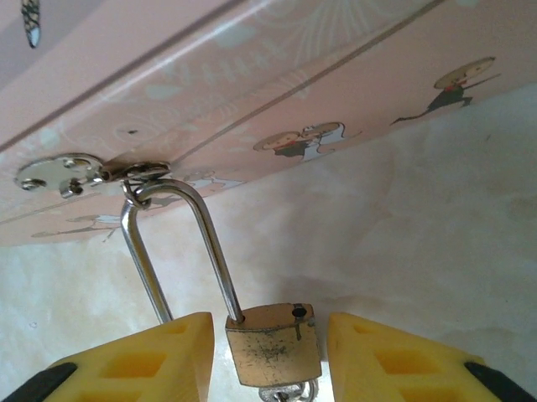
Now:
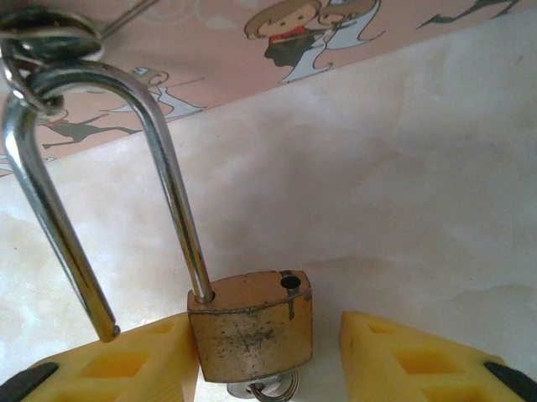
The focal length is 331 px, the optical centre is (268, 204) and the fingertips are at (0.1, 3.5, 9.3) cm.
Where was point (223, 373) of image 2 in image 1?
[252, 378]
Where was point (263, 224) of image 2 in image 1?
[290, 267]
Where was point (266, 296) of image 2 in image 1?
[279, 321]
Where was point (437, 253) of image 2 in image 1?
[426, 297]
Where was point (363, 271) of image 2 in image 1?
[365, 308]
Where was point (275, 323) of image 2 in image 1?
[286, 342]
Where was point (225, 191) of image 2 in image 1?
[263, 241]
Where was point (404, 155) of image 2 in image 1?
[397, 215]
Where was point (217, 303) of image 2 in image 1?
[246, 324]
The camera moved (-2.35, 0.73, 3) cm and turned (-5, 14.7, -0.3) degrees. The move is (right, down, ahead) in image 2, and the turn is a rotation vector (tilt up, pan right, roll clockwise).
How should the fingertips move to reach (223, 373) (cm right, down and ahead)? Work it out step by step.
In image 1: (252, 378)
Lens distortion: small
Without the rotation = (252, 378) rotated by (5, -14.7, 0.3) degrees = (165, 349)
Disparity in x = 165 − 223 = -58 px
Pixels from centre = 165 − 268 = -103 px
Depth = (focal length × move right − pixels from centre × move ahead) / disparity = (331 × (-2.35) − (-103) × 3) / (-58) = (-777.85 − (-309)) / (-58) = -468.85 / (-58) = 8.1 cm
Right of the camera = (x − centre x) × depth / focal length = (223 − 268) × 8.1 / 331 = -1.1 cm
Down from the camera = (y − centre y) × depth / focal length = (373 − 204) × 8.1 / 331 = 4.1 cm
From the fingertips = (right, down, depth) − fingertips = (-1.1, 4.1, 8.1) − (0.1, 3.5, 9.3) = (-1.2, 0.6, -1.2) cm
Would closing now pinch that exact spot? yes
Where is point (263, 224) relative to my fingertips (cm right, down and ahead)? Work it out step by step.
In image 1: (290, 267)
Lens distortion: small
Without the rotation = (290, 267) rotated by (5, -14.7, 0.3) degrees = (204, 238)
Disparity in x = 204 − 263 = -59 px
Pixels from centre = 204 − 268 = -64 px
Depth = (focal length × move right − pixels from centre × move ahead) / disparity = (331 × (-2.35) − (-64) × 3) / (-59) = (-777.85 − (-192)) / (-59) = -585.85 / (-59) = 9.9 cm
Right of the camera = (x − centre x) × depth / focal length = (263 − 268) × 9.9 / 331 = -0.1 cm
Down from the camera = (y − centre y) × depth / focal length = (224 − 204) × 9.9 / 331 = 0.6 cm
From the fingertips = (right, down, depth) − fingertips = (-0.1, 0.6, 9.9) − (0.1, 3.5, 9.3) = (-0.2, -2.9, 0.6) cm
Would closing now pinch that exact spot? no
